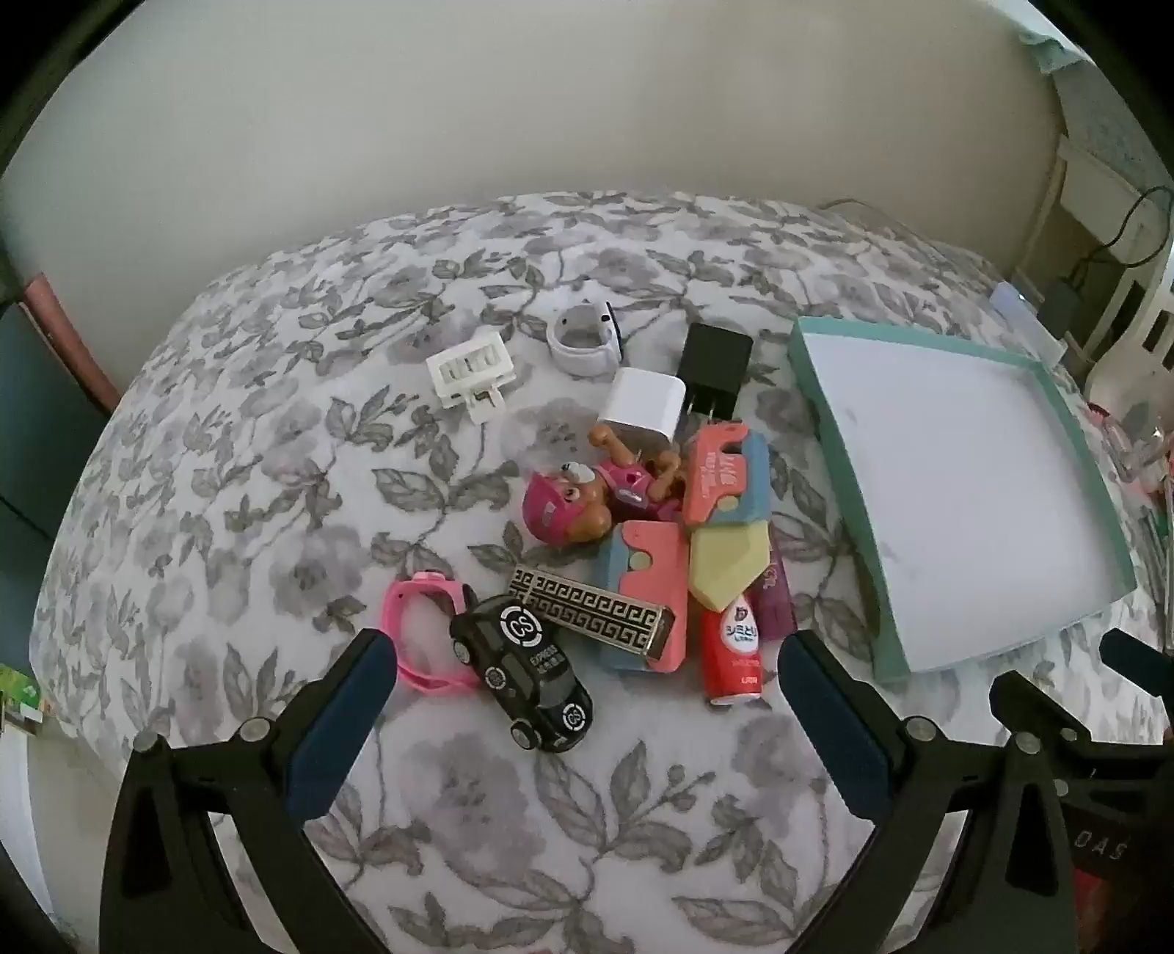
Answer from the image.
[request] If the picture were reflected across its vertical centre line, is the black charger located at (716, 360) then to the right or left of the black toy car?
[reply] Left
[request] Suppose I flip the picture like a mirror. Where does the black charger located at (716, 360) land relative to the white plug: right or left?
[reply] Left
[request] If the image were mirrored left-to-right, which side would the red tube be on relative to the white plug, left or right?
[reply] Left
